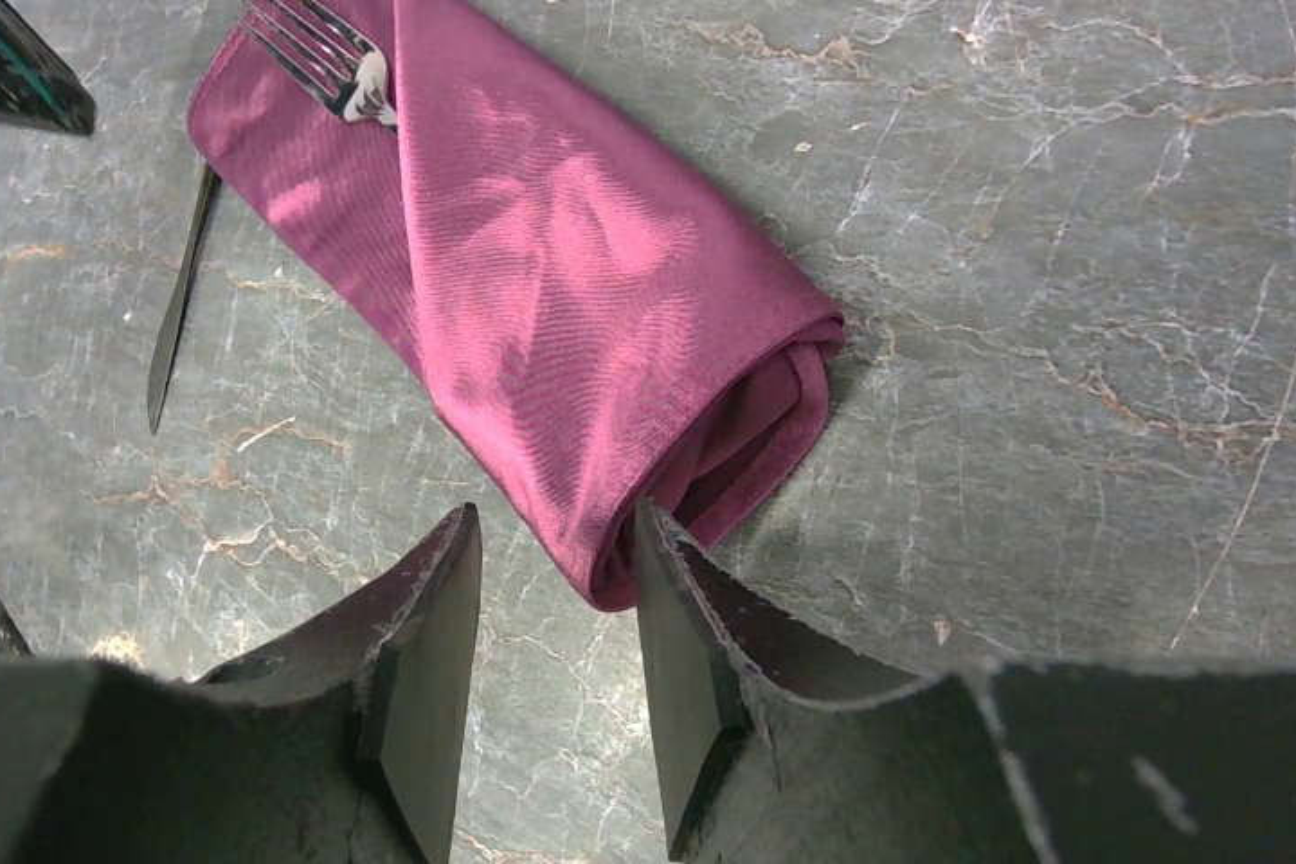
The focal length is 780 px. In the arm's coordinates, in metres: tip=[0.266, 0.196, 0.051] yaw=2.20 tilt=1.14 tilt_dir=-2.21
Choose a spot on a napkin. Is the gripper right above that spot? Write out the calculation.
Napkin: pixel (614, 333)
Where the gripper would land: (603, 525)
Gap right in the picture ≈ 0.001 m
Gap up in the picture ≈ 0.042 m
Picture right, in the arm's axes = (cos(yaw), sin(yaw)) = (cos(2.20), sin(2.20)) = (-0.589, 0.808)
Picture up, in the arm's axes = (-sin(yaw), cos(yaw)) = (-0.808, -0.589)
Move = gap right × picture right + gap up × picture up = 0.001 × (-0.589, 0.808) + 0.042 × (-0.808, -0.589) = (-0.035, -0.024) m
New position = tip + move = (0.266, 0.196) + (-0.035, -0.024) = (0.231, 0.172) m
Length of the move = √((-0.035)² + (-0.024)²) = 0.042 m
Lined up (within 0.02 m)? 0.042 ≥ 0.02, so no
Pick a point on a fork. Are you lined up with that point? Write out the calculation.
Fork: pixel (337, 67)
Where the gripper would land: (603, 525)
Gap right in the picture ≈ -0.107 m
Gap up in the picture ≈ 0.155 m
Picture right, in the arm's axes = (cos(yaw), sin(yaw)) = (cos(2.20), sin(2.20)) = (-0.589, 0.808)
Picture up, in the arm's axes = (-sin(yaw), cos(yaw)) = (-0.808, -0.589)
Move = gap right × picture right + gap up × picture up = -0.107 × (-0.589, 0.808) + 0.155 × (-0.808, -0.589) = (-0.062, -0.178) m
New position = tip + move = (0.266, 0.196) + (-0.062, -0.178) = (0.204, 0.018) m
Length of the move = √((-0.062)² + (-0.178)²) = 0.188 m
Lined up (within 0.02 m)? 0.188 ≥ 0.02, so no
